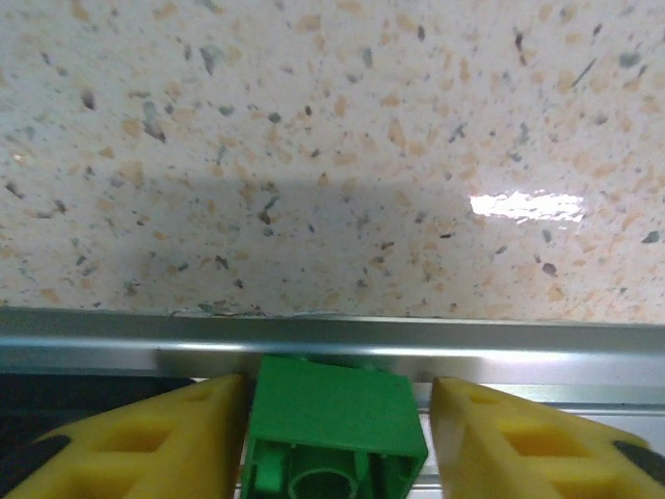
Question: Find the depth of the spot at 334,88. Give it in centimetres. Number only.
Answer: 6.5

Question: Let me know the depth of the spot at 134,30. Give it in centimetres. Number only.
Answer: 6.0

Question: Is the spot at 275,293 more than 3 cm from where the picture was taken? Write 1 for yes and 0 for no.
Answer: 1

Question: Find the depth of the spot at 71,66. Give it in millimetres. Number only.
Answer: 62

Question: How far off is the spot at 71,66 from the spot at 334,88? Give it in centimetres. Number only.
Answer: 4.1

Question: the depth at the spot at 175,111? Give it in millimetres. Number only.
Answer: 65

